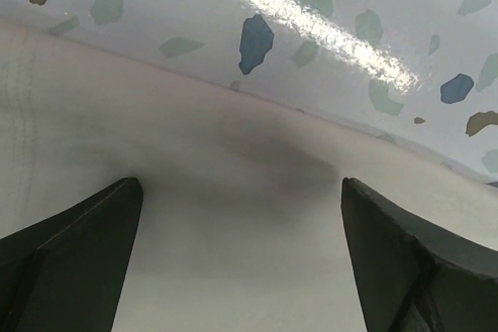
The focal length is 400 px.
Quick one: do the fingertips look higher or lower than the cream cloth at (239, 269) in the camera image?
The fingertips are higher in the camera image.
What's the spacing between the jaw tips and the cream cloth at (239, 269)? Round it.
Estimated at 5 cm.
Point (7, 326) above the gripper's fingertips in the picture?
No.
